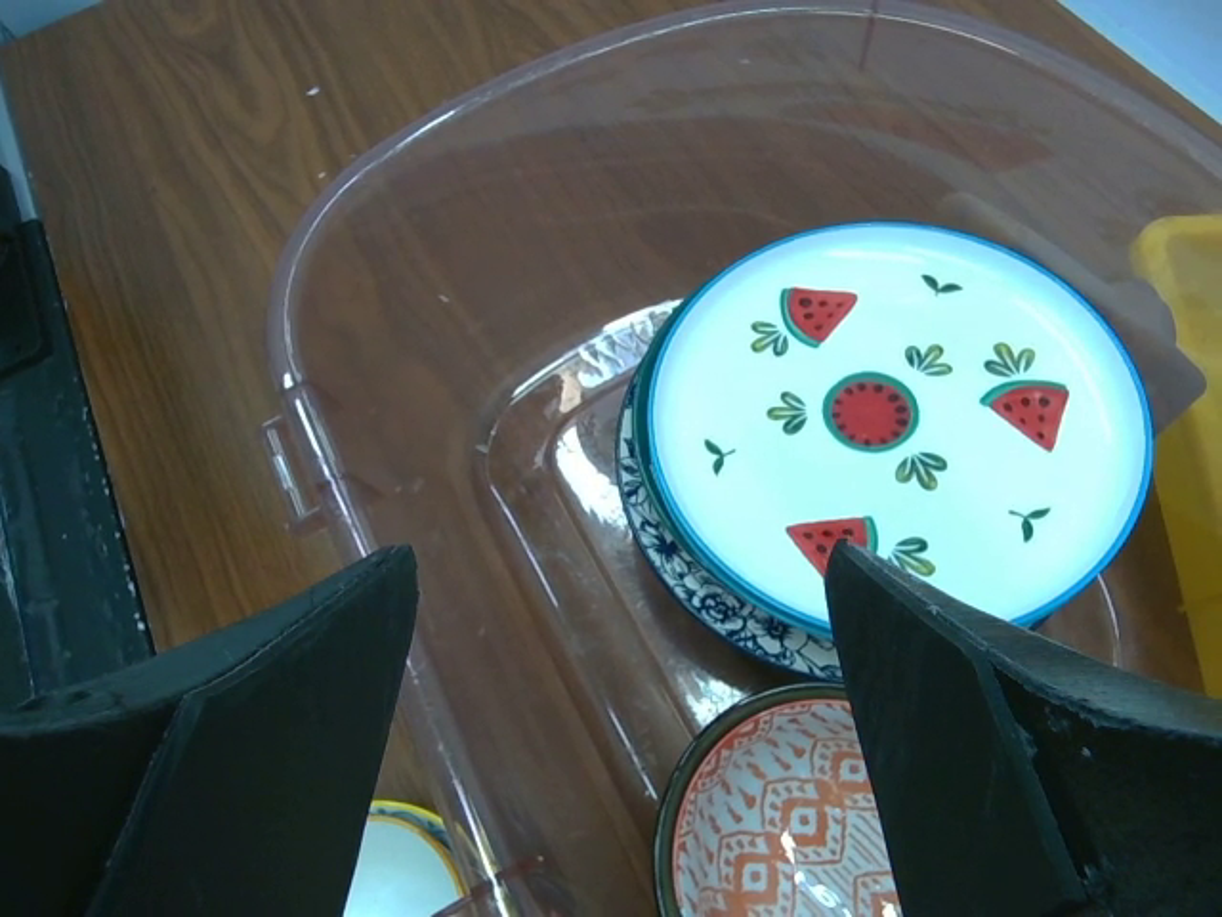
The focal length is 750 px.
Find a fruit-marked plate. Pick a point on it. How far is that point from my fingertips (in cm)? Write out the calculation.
Where the fingertips would meet: pixel (619, 560), depth ≈ 14.9 cm
Fruit-marked plate: pixel (898, 390), depth ≈ 33.6 cm
Ahead = object depth − fingertip depth = 33.6 − 14.9 = 18.7 cm
Right of the fingertips ≈ 12.3 cm
Down from the fingertips ≈ -5.3 cm
Total distance = √(ahead² + right² + down²) = √(18.7² + 12.3² + (-5.3)²) = 23.0 cm
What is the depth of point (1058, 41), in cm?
49.9
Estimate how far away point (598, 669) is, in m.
0.372
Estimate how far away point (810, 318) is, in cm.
35.8
